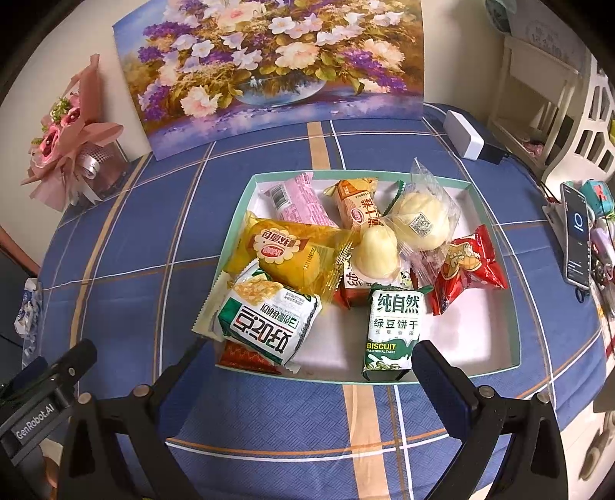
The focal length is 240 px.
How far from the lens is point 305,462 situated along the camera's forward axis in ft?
0.499

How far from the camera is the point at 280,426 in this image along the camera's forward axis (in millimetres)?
171

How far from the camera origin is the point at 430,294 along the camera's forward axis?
0.200m

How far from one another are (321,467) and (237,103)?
1.779ft

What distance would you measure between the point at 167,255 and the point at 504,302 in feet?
1.327

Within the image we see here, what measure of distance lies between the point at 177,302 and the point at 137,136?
510 millimetres

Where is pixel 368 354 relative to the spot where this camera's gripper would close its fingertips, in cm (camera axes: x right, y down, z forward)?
(4.1, 2.6, 3.6)

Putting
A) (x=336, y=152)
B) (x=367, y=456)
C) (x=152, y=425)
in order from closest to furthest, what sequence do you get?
(x=152, y=425) < (x=367, y=456) < (x=336, y=152)

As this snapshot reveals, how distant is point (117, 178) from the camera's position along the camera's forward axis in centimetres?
40.4

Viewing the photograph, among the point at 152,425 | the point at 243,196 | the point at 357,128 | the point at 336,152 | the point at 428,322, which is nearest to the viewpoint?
the point at 152,425

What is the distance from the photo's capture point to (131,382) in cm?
19.5

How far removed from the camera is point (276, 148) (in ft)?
1.167

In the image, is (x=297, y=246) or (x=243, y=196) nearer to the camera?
(x=297, y=246)

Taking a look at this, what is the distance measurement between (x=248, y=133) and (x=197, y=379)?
0.453 meters

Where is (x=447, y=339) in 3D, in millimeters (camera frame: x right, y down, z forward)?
(127, 64, 188)

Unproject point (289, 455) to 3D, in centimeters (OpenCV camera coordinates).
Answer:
(-1.9, 15.8, 15.6)

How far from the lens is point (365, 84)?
32.6 cm

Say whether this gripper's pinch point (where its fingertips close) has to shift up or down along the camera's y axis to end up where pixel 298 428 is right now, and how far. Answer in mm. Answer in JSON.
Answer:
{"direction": "down", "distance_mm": 97}

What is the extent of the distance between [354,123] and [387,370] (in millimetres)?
412

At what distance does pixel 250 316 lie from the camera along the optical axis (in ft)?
0.515

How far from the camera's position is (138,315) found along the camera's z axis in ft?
0.776

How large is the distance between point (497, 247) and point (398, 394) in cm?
18.4

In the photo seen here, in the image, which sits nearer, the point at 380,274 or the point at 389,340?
the point at 389,340

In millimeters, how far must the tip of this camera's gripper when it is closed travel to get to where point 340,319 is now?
86

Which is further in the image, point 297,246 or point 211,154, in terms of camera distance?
point 211,154

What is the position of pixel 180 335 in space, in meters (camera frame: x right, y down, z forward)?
(-0.141, 0.070, 0.220)

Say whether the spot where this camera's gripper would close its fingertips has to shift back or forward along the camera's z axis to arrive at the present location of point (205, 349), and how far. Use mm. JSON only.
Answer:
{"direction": "back", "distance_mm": 37}
